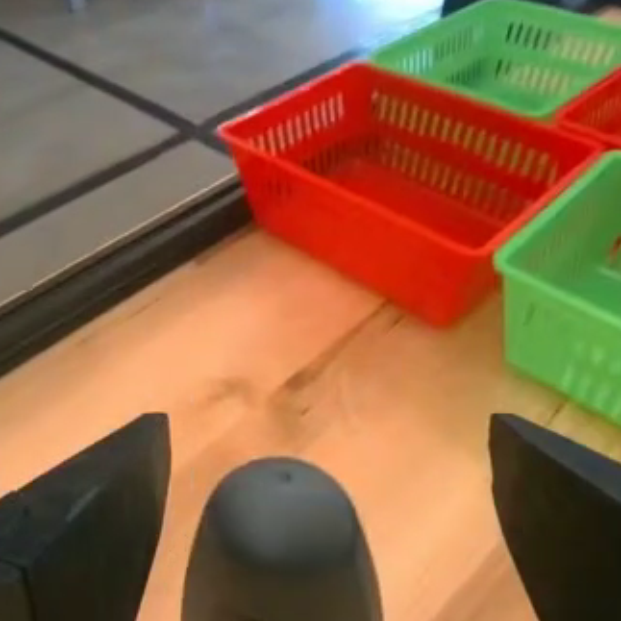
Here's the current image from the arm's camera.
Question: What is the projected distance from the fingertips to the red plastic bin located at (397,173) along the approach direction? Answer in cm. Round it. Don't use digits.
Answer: Twenty-eight centimetres.

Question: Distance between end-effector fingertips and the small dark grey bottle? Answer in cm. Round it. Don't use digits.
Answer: Three centimetres.

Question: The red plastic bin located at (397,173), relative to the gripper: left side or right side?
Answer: Right.

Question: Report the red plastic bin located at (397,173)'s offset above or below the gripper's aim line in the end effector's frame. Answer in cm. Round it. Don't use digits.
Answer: Two centimetres up.

